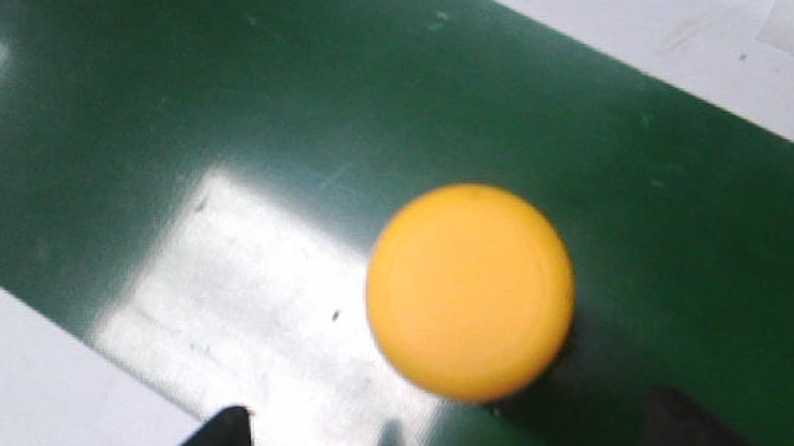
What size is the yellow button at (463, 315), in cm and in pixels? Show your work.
Actual size ≈ 3.8 cm
Edges: (441, 393), (501, 189)
Size in pixels = √((501 − 441)² + (393 − 189)²) = 213 px
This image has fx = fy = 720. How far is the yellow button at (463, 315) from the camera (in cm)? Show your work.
Depth = focal length × actual size ÷ size in pixels = 720 × 3.8 ÷ 213 = 12.8 cm
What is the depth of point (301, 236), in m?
0.21
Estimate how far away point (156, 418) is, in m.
0.28
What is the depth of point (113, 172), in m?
0.22
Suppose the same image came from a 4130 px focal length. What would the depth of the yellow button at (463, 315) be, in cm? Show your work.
Depth = focal length × actual size ÷ size in pixels = 4130 × 3.8 ÷ 213 = 73.7 cm
